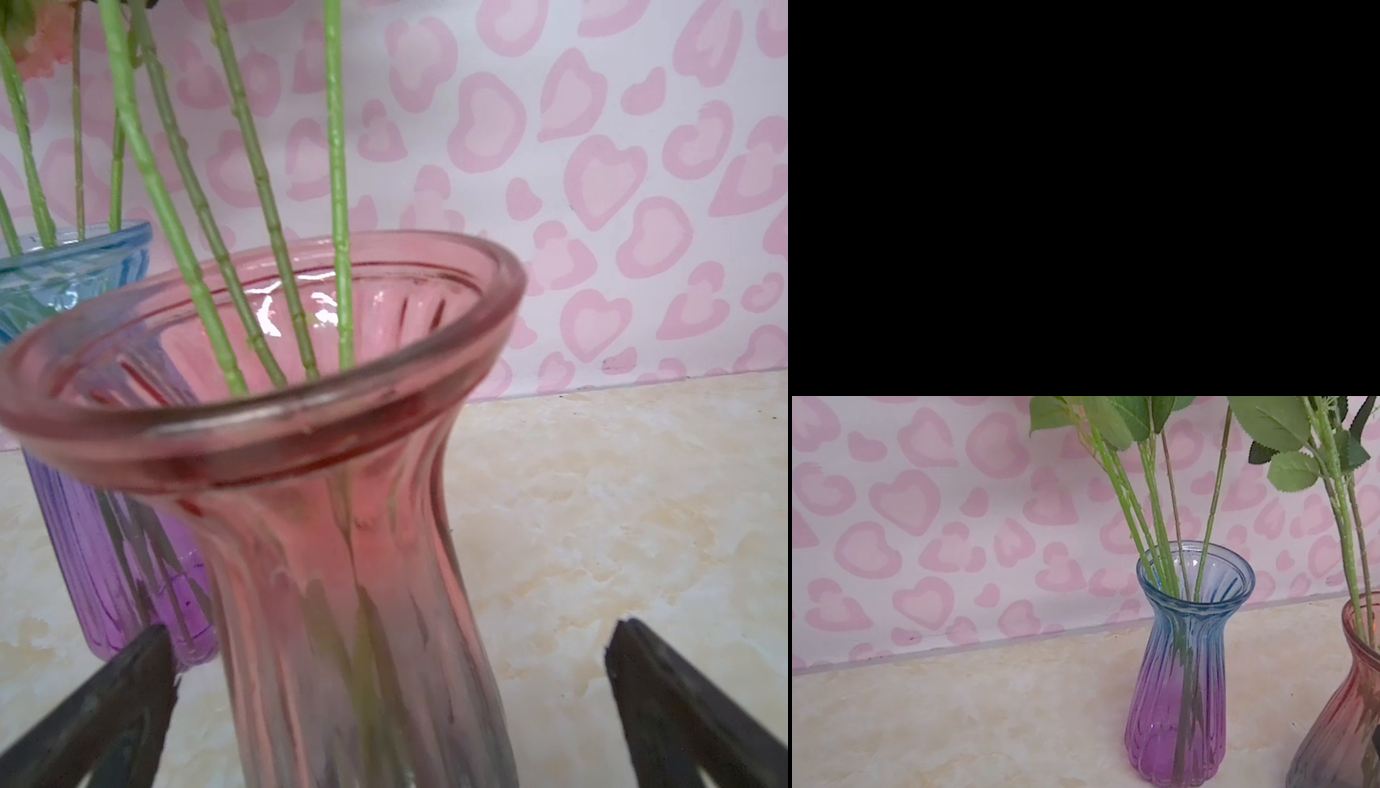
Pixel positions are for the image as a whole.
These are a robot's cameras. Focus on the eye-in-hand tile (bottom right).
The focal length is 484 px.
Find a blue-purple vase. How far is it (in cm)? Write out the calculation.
Position in the image: (1181, 695)
Opposite edges: (1158, 787), (1201, 542)
Size in the image = √((1201 − 1158)² + (787 − 542)²) = 249 px
True size ≈ 23.2 cm
Distance from the camera = focal length × true size ÷ size in the image = 484 × 23.2 ÷ 249 = 45.1 cm
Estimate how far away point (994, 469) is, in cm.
57.7
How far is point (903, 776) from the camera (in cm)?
48.8
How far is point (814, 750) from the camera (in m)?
0.51
